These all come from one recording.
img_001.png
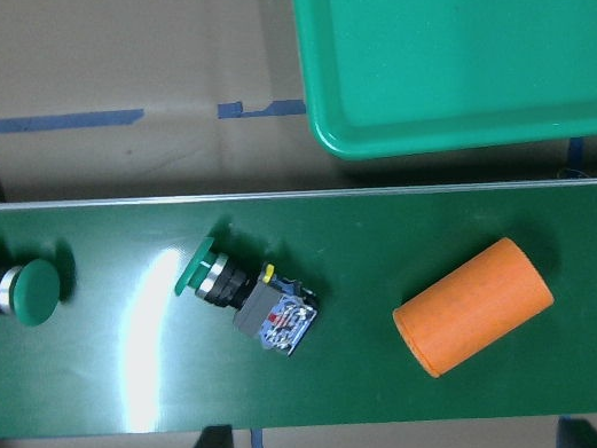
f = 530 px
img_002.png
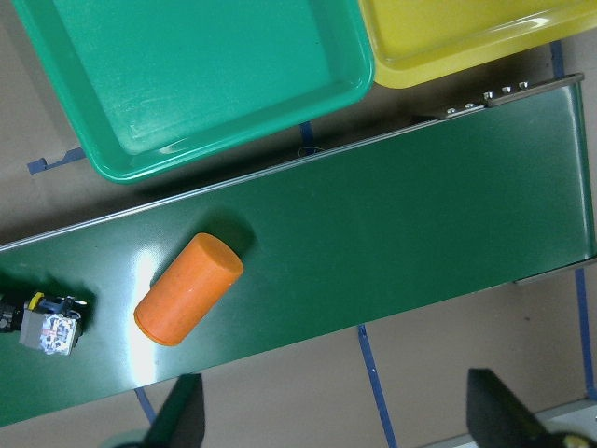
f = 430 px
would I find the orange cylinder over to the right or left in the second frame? left
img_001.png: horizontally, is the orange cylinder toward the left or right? right
